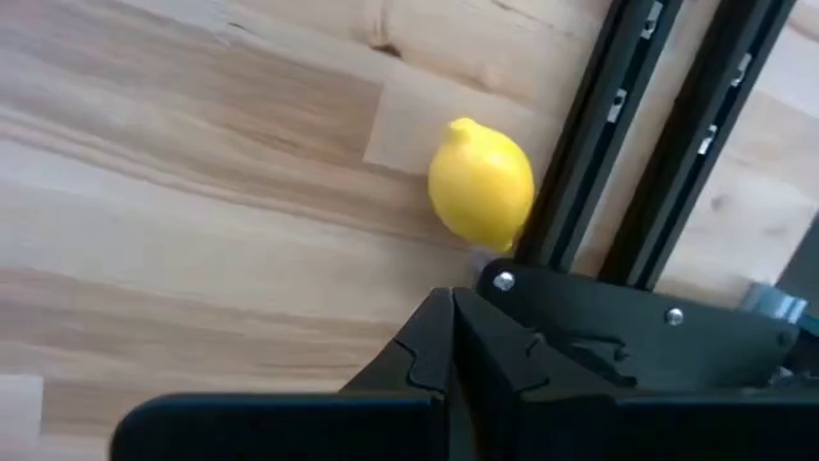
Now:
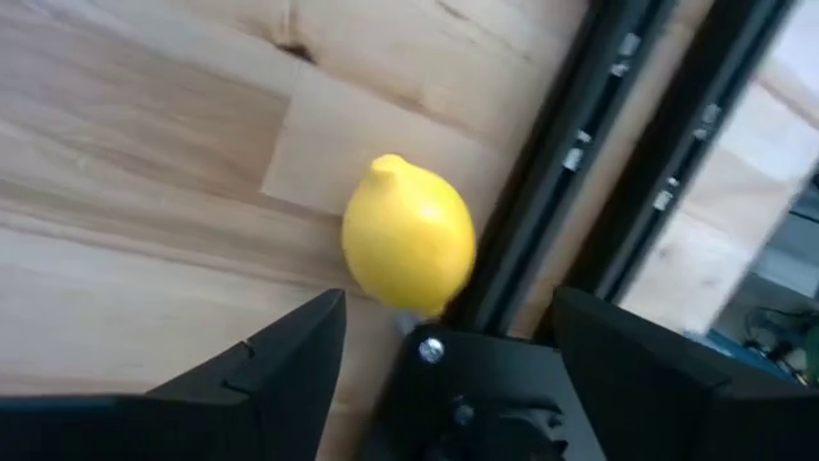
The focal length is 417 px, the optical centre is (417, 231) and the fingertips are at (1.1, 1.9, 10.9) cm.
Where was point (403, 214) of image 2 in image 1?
[477, 160]
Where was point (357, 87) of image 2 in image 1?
[433, 73]
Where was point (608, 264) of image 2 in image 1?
[657, 209]
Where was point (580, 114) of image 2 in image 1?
[617, 75]
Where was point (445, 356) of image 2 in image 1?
[517, 286]
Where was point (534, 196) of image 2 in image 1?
[582, 149]
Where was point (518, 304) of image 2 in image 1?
[577, 245]
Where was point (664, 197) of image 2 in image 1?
[706, 143]
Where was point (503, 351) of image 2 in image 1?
[566, 285]
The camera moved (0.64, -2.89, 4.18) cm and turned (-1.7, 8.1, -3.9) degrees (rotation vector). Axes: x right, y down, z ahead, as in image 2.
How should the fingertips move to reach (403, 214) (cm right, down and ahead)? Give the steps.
In image 1: (477, 160)
Lens distortion: small
With the camera's turn undone = (477, 160) rotated by (1.7, -8.1, 3.9) degrees = (423, 150)
Parallax in y = 150 - 214 = -64 px
Pixels from centre = 150 - 231 = -81 px
Depth = (focal length * move down - pixels from centre * move ahead) / parallax = (417 * (-2.89) - (-81) * 4.18) / (-64) = (-1205.13 - (-338.58)) / (-64) = -866.55 / (-64) = 13.5 cm
Right of the camera = (x - centre x) * depth / focal length = (403 - 417) * 13.5 / 417 = -0.5 cm
Down from the camera = (y - centre y) * depth / focal length = (214 - 231) * 13.5 / 417 = -0.6 cm
Offset = (right, down, depth) - fingertips = (-0.5, -0.6, 13.5) - (1.1, 1.9, 10.9) = (-1.6, -2.5, 2.6) cm
Between the fingers? no
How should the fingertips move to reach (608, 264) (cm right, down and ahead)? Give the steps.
In image 1: (657, 209)
Lens distortion: small
With the camera's turn undone = (657, 209) rotated by (1.7, -8.1, 3.9) degrees = (586, 212)
Parallax in y = 212 - 264 = -52 px
Pixels from centre = 212 - 231 = -19 px
Depth = (focal length * move down - pixels from centre * move ahead) / parallax = (417 * (-2.89) - (-19) * 4.18) / (-52) = (-1205.13 - (-79.42)) / (-52) = -1125.71 / (-52) = 21.6 cm
Right of the camera = (x - centre x) * depth / focal length = (608 - 417) * 21.6 / 417 = 9.9 cm
Down from the camera = (y - centre y) * depth / focal length = (264 - 231) * 21.6 / 417 = 1.7 cm
Offset = (right, down, depth) - fingertips = (9.9, 1.7, 21.6) - (1.1, 1.9, 10.9) = (8.8, -0.2, 10.7) cm
Between the fingers? no
